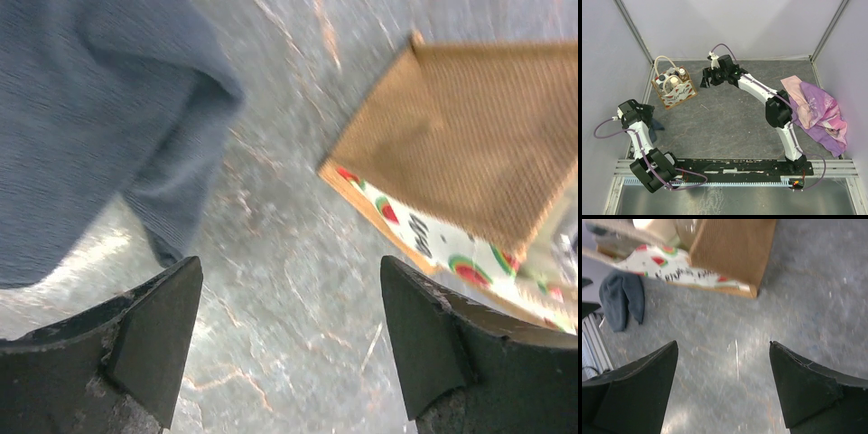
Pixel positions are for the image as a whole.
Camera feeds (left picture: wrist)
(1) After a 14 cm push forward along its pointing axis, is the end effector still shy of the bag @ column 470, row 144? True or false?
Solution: False.
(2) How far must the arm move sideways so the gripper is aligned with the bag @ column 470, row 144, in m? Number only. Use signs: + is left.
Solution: -0.107
